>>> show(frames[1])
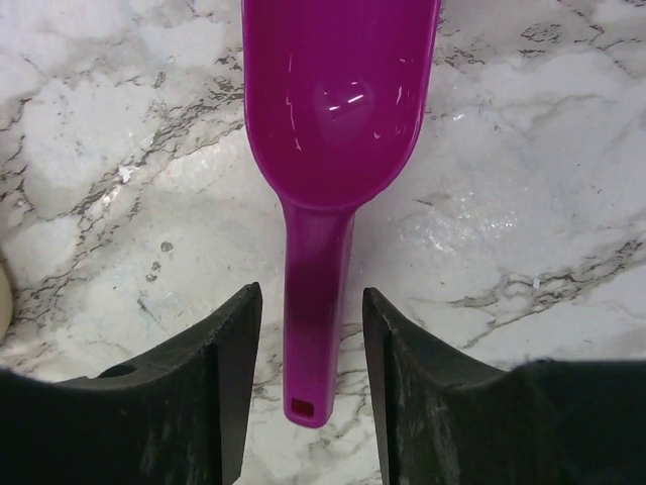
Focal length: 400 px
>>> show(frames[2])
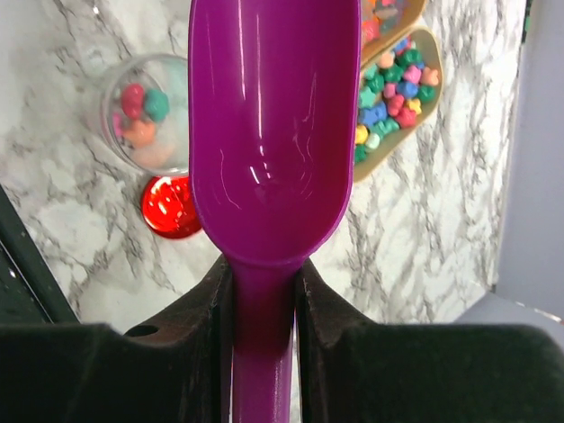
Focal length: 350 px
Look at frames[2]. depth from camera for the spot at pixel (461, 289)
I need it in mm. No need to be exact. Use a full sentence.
The depth at the spot at pixel (461, 289) is 699 mm.
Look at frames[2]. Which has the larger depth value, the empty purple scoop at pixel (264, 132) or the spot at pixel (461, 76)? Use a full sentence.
Depth comparison of the empty purple scoop at pixel (264, 132) and the spot at pixel (461, 76): the farther is the spot at pixel (461, 76).
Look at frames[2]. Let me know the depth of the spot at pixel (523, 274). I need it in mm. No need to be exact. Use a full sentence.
The image puts the spot at pixel (523, 274) at a depth of 744 mm.
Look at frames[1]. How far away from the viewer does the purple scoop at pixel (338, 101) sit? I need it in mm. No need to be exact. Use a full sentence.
The z-distance from the camera to the purple scoop at pixel (338, 101) is 117 mm.
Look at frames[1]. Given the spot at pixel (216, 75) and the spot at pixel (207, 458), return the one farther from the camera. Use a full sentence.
Of the spot at pixel (216, 75) and the spot at pixel (207, 458), the one with the larger depth is the spot at pixel (216, 75).
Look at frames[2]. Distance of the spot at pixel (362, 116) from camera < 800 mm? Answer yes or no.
Yes
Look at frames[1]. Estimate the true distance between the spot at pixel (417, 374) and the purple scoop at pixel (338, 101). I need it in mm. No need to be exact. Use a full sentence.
Between the spot at pixel (417, 374) and the purple scoop at pixel (338, 101), the distance is 80 mm.
